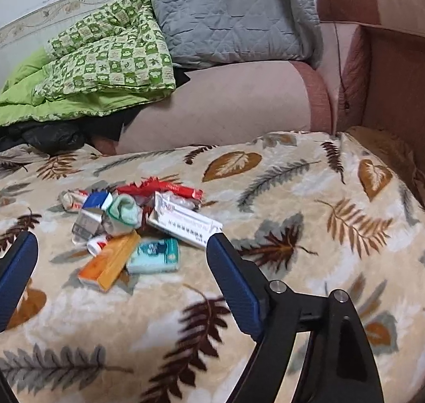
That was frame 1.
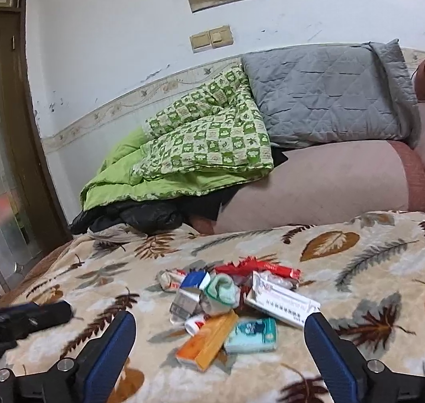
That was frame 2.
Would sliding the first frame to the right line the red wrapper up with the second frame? yes
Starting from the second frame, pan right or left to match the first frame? right
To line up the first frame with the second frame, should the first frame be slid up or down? down
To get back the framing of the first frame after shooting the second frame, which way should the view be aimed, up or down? down
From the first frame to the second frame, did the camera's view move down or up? up
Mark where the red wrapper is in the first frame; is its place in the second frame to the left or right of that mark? right
